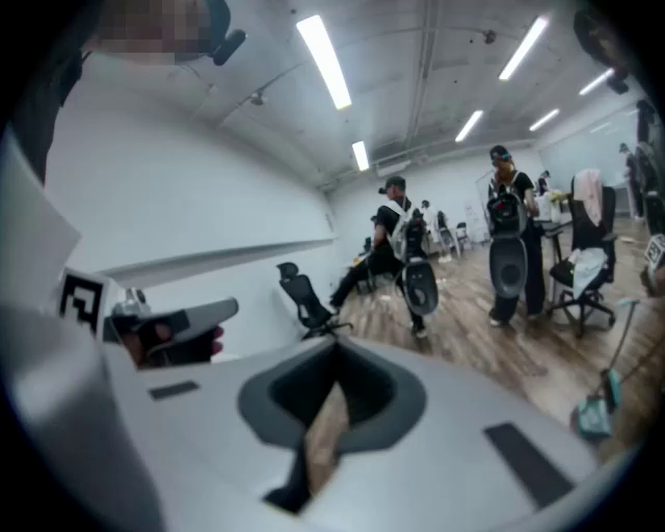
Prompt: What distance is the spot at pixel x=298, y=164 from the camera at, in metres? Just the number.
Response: 3.18

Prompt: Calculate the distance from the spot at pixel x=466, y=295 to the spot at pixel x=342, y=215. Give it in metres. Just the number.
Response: 4.37

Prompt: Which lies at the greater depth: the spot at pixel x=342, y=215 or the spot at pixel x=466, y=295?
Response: spot at pixel x=342, y=215

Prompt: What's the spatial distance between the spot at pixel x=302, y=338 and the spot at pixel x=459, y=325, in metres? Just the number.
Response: 2.05

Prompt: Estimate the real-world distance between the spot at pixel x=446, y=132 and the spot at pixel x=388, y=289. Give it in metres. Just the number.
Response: 4.83

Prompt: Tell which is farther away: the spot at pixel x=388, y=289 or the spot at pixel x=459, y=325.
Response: spot at pixel x=388, y=289

